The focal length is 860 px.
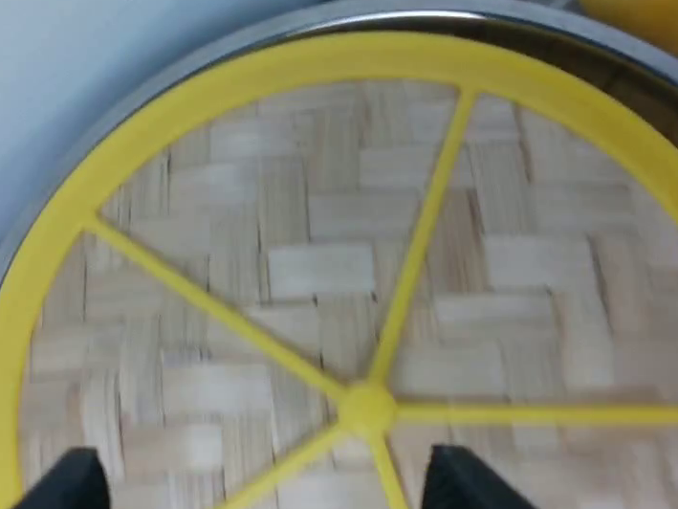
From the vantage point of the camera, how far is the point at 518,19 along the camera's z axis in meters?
0.267

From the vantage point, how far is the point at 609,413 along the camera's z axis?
20.4 cm

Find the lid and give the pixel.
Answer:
[317,265]

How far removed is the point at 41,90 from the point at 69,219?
6.6cm

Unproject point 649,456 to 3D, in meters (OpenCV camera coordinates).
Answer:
(0.070, 0.046, 0.203)

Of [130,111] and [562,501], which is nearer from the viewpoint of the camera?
[562,501]

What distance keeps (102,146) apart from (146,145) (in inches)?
0.54

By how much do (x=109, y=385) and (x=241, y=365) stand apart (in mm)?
36

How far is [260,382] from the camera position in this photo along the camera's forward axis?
0.685ft

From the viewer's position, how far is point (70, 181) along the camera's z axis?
24.2 cm

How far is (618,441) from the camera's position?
20.3 cm

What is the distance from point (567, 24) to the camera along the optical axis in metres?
0.266

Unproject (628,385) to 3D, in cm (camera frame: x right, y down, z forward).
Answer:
(6.6, 3.0, 20.6)

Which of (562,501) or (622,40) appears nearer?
(562,501)

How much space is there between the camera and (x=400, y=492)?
19.9 cm

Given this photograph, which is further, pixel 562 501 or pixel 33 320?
pixel 33 320

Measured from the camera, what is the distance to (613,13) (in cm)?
32.6

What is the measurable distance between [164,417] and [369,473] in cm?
5.3
